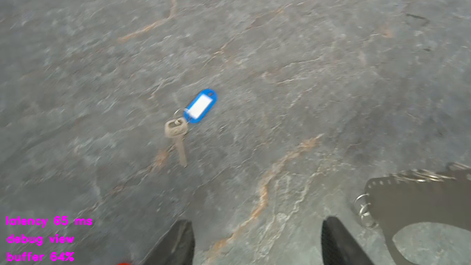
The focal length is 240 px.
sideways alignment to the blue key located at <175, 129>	83mm to the left
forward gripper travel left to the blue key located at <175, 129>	164mm
